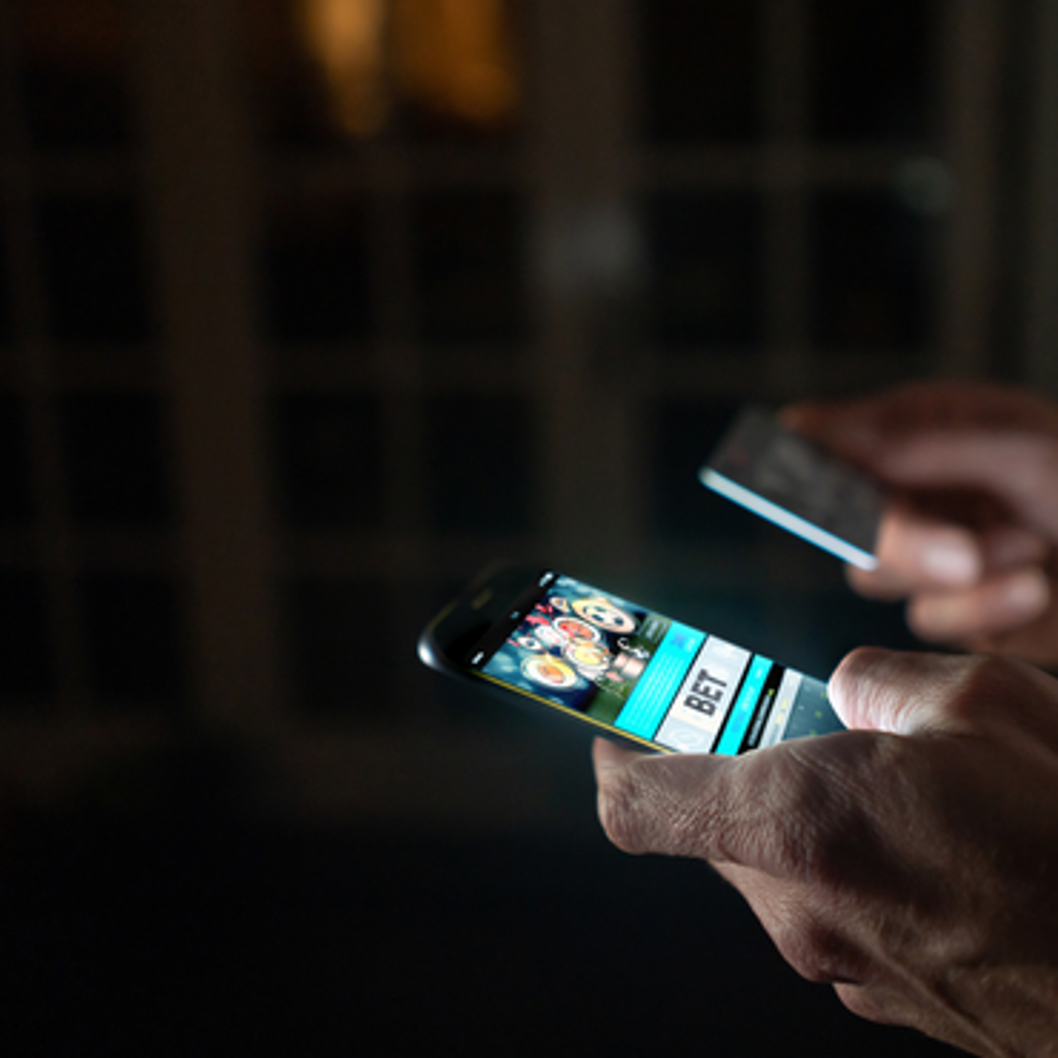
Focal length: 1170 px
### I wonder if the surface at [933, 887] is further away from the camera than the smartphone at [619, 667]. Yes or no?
no

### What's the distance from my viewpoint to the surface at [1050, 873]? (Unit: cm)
22.0

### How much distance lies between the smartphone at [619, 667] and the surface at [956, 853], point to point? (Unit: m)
0.102

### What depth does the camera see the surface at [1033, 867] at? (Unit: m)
0.220

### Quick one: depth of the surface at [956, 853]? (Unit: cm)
22.2

